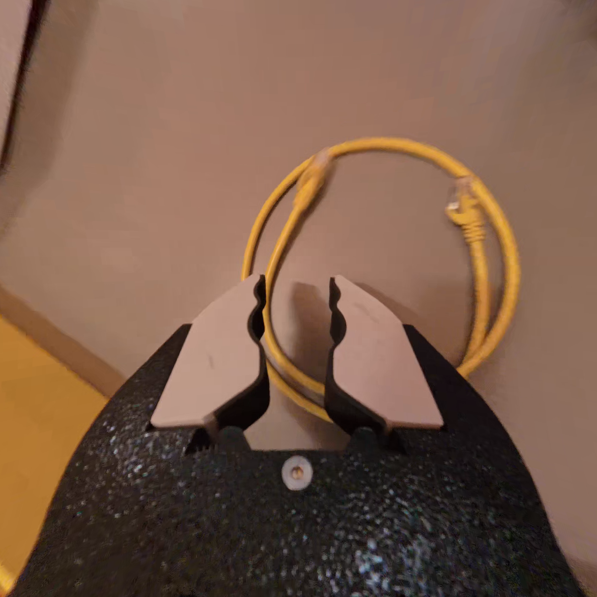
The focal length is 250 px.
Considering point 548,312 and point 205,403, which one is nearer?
point 205,403

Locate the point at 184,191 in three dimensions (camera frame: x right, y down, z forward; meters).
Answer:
(-0.090, -0.085, 0.200)

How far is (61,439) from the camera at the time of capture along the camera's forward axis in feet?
0.50

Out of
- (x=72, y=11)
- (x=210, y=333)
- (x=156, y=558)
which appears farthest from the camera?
(x=72, y=11)

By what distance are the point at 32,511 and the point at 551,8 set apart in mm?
386

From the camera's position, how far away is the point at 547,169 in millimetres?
152

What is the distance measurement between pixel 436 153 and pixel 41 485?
11.10 inches

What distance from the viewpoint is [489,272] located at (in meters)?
0.16

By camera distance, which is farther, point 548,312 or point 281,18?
point 281,18

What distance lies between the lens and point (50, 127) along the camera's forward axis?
0.23 metres

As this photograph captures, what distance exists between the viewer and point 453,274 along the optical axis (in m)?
0.16

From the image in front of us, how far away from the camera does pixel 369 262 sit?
171mm

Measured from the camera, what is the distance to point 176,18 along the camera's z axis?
207mm

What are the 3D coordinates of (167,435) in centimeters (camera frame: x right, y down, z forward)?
(-3.1, 3.2, 5.9)

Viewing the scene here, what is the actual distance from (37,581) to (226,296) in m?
0.08

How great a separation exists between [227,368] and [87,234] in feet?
0.74

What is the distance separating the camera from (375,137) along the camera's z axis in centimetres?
17.3

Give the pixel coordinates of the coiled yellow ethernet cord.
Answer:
(500, 258)
